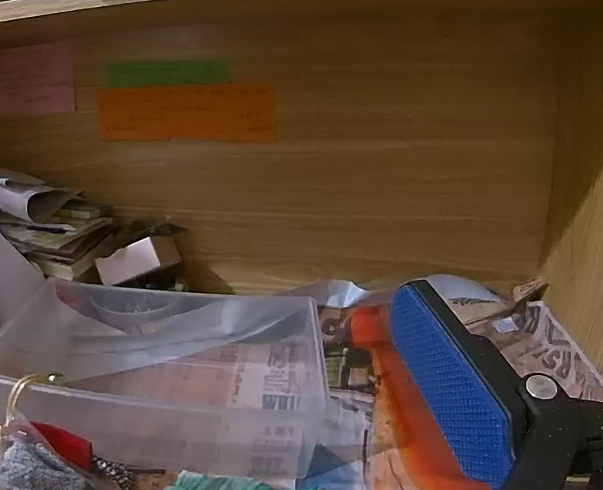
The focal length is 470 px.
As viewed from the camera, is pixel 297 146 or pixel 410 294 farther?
pixel 297 146

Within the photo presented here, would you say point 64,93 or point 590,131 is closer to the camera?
point 590,131

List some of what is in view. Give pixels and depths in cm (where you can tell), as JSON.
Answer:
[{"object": "clear plastic box", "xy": [158, 376]}, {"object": "grey glittery pouch", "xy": [39, 487], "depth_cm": 22.3}]

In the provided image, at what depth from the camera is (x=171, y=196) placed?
0.53 m

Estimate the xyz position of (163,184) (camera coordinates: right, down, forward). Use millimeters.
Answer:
(-158, -68, 524)

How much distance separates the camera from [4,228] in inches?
16.76

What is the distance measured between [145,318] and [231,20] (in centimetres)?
32.3

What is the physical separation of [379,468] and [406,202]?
284mm

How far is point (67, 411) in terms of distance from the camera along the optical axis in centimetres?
28.9

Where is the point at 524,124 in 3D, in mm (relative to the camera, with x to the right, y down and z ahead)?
(250, -116, 467)

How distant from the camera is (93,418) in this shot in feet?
0.96

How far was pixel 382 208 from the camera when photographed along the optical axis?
516 mm

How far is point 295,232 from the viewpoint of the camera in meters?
0.53

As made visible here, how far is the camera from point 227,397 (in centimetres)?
40.8

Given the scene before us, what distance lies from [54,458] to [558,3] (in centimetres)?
49.9

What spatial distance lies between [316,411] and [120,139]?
15.00 inches

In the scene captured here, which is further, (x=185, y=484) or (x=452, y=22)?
(x=452, y=22)

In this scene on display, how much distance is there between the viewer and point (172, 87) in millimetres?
480
